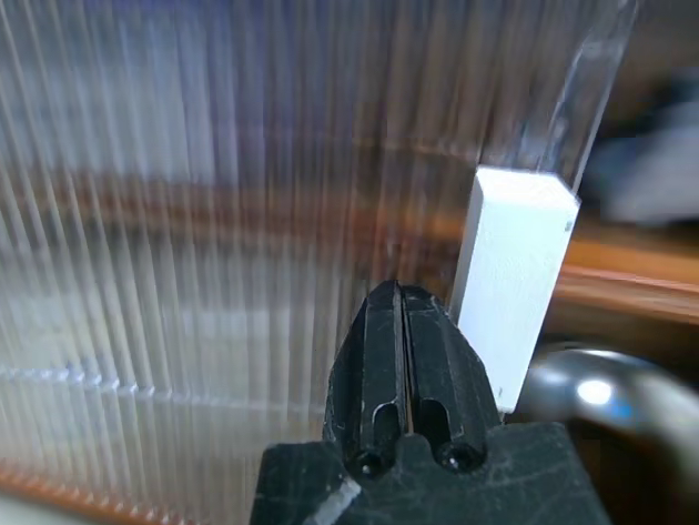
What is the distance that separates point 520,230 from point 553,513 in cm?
5.7

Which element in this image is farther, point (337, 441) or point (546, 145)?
point (546, 145)

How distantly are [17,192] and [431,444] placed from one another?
170 mm

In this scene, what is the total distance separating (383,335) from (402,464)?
30 millimetres

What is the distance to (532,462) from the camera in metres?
0.06

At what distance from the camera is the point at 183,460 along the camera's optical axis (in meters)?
0.21

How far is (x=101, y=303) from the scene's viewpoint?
177 millimetres

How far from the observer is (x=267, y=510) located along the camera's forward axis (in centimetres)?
5.9

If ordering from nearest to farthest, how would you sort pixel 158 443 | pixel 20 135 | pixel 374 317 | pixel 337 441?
1. pixel 337 441
2. pixel 374 317
3. pixel 20 135
4. pixel 158 443

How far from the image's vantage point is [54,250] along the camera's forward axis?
167 mm

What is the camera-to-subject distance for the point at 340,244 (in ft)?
0.48

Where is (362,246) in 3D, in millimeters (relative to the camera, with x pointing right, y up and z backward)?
(4, 5, -146)

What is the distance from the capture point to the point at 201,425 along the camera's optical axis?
19.8 cm

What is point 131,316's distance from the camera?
0.18 m

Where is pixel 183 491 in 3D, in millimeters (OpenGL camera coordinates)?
(-83, -115, -217)

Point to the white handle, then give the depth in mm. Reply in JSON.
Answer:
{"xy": [513, 273], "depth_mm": 100}

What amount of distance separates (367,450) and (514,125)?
9.0 cm
